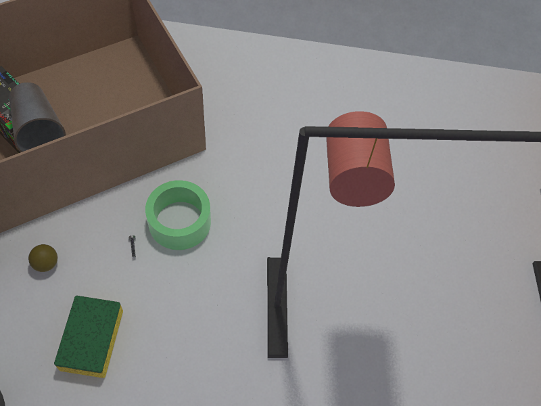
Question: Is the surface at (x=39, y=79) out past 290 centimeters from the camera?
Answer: No.

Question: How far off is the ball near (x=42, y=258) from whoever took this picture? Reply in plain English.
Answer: Around 101.0 centimeters.

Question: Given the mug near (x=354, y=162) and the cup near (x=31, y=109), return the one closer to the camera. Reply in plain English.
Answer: The mug.

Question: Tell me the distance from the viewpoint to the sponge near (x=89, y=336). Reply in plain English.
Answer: The sponge near (x=89, y=336) sits about 96.0 centimeters away.

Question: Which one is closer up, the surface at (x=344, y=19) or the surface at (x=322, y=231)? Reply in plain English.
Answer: Looks like the surface at (x=322, y=231).

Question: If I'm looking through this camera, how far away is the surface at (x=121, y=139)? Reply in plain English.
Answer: 102.8 centimeters, roughly.

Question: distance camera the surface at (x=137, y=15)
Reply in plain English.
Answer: Roughly 122.1 centimeters.

